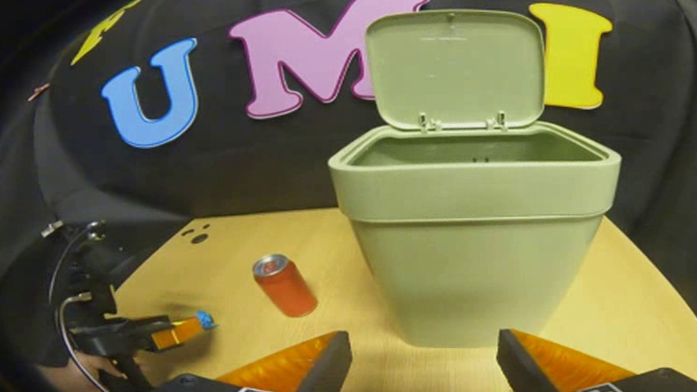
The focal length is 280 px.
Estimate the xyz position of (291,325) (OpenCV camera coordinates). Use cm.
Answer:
(-9.9, 21.7, 38.7)

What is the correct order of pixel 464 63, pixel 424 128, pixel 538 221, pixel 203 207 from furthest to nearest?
1. pixel 203 207
2. pixel 424 128
3. pixel 464 63
4. pixel 538 221

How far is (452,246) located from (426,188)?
0.055 meters

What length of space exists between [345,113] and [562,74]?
429mm

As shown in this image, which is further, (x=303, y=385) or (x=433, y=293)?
(x=433, y=293)

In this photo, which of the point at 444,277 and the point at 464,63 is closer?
the point at 444,277

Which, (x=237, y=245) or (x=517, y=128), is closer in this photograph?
(x=517, y=128)

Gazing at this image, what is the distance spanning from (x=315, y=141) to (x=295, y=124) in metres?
0.066

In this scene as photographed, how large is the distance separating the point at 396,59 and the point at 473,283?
0.284m

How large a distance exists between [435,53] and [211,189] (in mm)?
698

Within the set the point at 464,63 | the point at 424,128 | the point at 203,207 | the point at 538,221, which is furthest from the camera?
the point at 203,207

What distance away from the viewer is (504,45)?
0.771 ft

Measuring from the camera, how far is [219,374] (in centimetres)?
30.3

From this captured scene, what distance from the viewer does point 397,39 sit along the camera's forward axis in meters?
0.268

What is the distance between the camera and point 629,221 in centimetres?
49.5

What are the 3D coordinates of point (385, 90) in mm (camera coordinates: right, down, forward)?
(36, -147, 318)

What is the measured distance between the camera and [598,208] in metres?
0.139

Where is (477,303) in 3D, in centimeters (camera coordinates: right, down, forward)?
(11.3, 10.7, 21.5)

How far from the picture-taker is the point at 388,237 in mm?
198

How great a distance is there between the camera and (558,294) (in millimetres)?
190

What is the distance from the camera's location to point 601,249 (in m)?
0.349

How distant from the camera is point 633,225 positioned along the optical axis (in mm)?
497

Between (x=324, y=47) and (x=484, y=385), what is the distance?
632 mm
